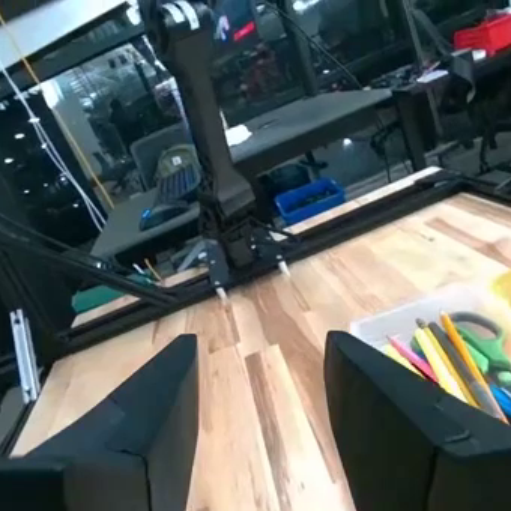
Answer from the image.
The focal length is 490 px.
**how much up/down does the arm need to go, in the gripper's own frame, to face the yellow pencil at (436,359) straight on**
Down 15.8 cm.

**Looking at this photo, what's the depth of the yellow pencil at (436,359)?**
40.4 cm.

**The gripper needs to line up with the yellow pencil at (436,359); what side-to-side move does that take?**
Right 17.4 cm.

